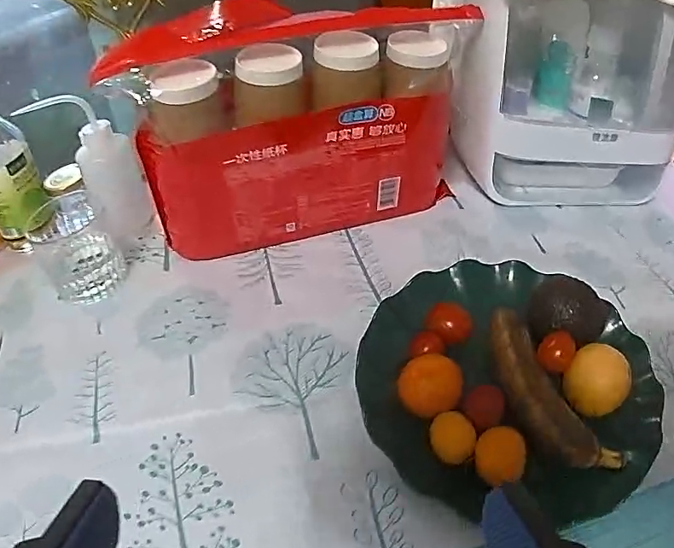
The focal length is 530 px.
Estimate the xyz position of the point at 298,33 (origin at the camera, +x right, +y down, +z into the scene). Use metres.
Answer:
(-0.028, -0.195, 0.391)

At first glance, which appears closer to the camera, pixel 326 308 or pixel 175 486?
pixel 175 486

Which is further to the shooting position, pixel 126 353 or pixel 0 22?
pixel 0 22

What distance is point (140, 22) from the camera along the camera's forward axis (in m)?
0.529

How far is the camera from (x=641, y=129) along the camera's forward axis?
0.476 meters

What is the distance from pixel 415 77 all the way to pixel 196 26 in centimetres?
18.7

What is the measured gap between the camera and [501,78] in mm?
451

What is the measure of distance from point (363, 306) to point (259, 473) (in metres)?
0.173

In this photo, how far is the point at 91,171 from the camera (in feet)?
1.598

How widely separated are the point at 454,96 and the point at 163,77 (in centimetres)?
32.3

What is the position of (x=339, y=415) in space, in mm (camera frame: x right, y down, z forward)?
(3, 103, 373)

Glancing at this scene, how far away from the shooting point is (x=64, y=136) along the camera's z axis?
21.32 inches

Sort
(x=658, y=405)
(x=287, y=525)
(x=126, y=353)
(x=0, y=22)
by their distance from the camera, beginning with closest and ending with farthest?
(x=287, y=525) → (x=658, y=405) → (x=126, y=353) → (x=0, y=22)

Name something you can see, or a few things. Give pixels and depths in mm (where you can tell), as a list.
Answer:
- avocado (567, 309): 372 mm
- yellow fruit (597, 379): 335 mm
- glass (90, 271)
- white appliance (572, 70): 462 mm
- brown banana (537, 394): 333 mm
- dark green scalloped plate (636, 454): 315 mm

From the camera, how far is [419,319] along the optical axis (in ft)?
1.365

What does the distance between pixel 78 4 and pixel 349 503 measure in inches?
22.77

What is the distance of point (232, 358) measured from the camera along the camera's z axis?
41.4 cm

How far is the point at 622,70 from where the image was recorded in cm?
45.6
